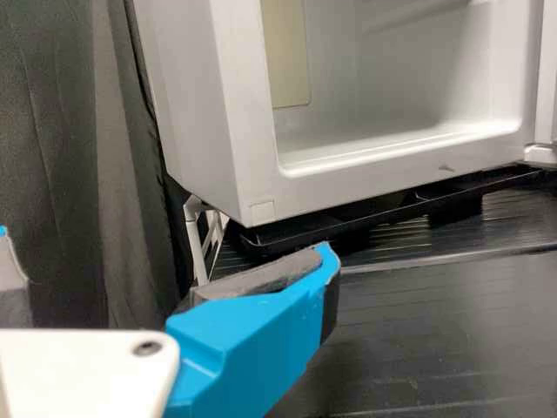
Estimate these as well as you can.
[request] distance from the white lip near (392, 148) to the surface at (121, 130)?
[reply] 53.1 cm
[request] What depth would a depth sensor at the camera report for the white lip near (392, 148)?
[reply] 33.4 cm
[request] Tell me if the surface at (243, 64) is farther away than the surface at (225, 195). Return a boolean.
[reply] False
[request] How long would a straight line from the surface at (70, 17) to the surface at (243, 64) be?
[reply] 58.2 cm
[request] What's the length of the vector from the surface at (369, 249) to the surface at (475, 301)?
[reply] 10.1 cm
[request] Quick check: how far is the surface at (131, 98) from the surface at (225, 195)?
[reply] 50.3 cm
